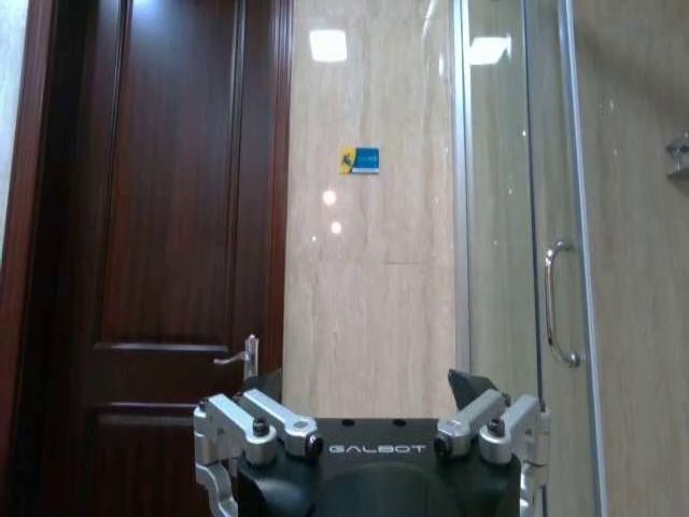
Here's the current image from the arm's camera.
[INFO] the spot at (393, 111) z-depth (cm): 106.0
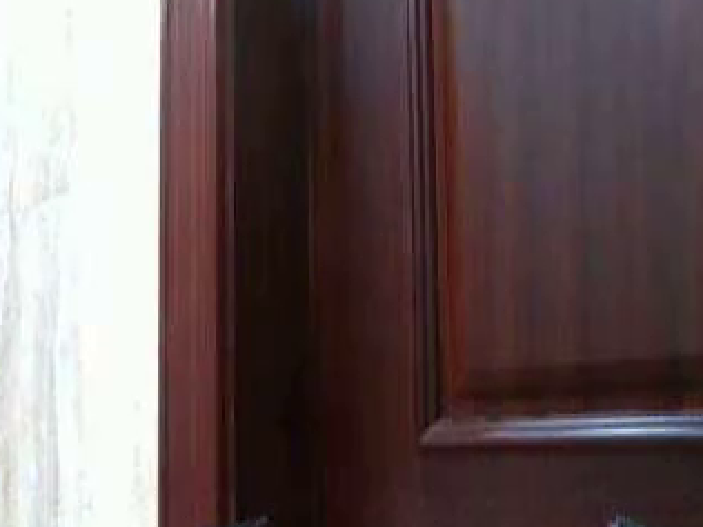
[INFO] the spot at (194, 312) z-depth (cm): 59.5
